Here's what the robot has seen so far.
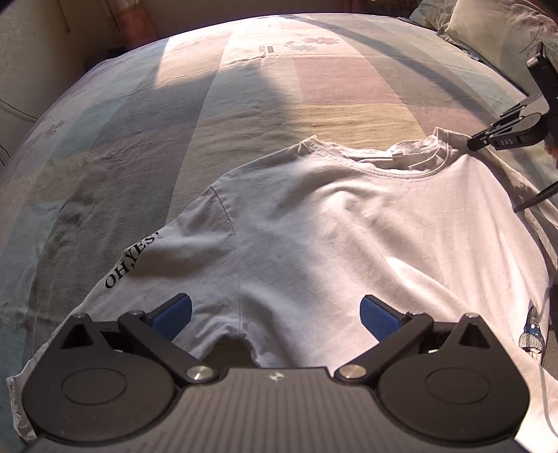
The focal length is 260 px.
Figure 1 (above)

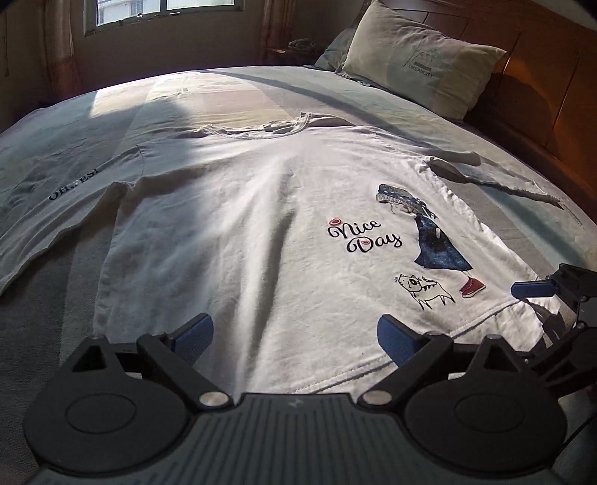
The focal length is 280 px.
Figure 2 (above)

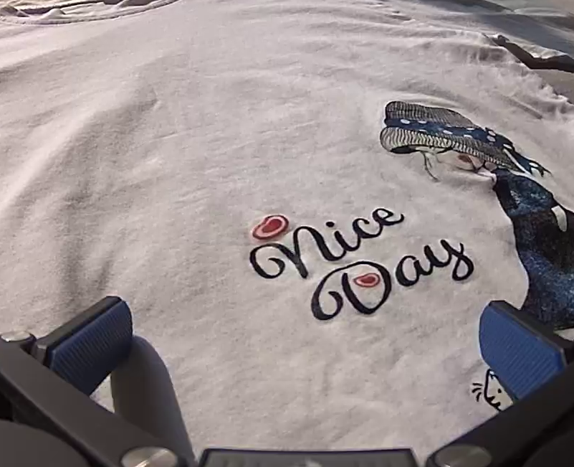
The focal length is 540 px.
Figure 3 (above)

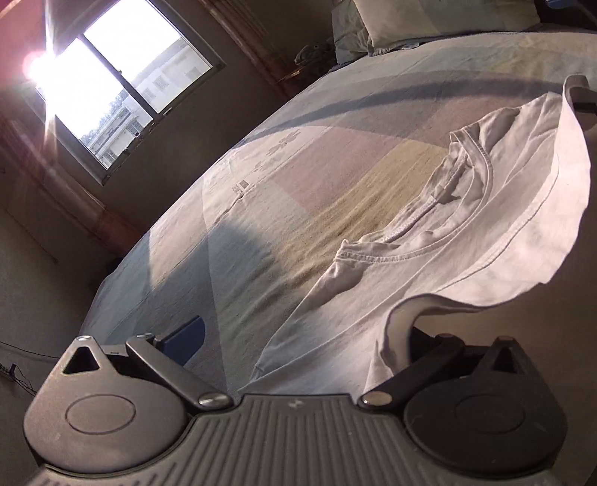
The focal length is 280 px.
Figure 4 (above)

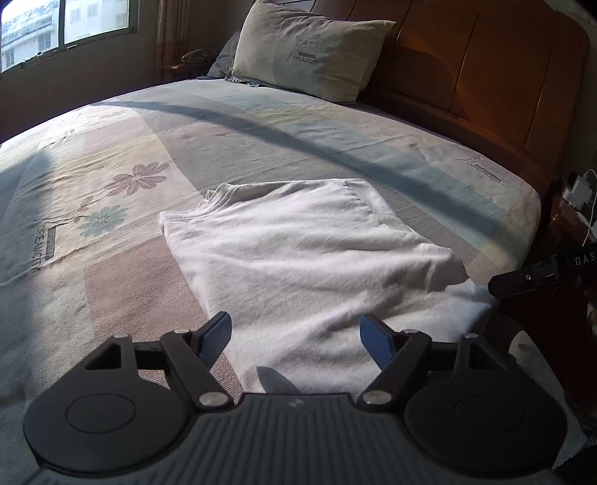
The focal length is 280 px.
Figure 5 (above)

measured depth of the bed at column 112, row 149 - 0.46 meters
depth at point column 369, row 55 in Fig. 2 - 0.92 meters
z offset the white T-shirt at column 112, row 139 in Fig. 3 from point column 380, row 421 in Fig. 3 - 0.09 meters
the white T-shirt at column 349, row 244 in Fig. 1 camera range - 0.24 meters
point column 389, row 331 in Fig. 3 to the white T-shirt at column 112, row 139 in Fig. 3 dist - 0.15 meters
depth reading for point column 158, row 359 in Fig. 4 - 0.08 meters
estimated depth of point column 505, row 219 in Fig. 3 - 0.21 meters
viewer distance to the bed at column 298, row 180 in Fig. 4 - 0.49 meters
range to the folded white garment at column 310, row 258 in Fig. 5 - 0.24 meters
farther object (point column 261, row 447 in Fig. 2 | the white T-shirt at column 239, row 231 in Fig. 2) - the white T-shirt at column 239, row 231 in Fig. 2
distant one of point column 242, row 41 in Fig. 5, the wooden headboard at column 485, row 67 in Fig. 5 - point column 242, row 41 in Fig. 5
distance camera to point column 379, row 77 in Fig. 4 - 0.66 meters
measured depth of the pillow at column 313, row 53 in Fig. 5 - 0.76 meters
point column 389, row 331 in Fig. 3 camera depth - 0.16 meters
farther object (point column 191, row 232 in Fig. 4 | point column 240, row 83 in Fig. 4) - point column 240, row 83 in Fig. 4
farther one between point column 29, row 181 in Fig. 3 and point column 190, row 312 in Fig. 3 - point column 29, row 181 in Fig. 3
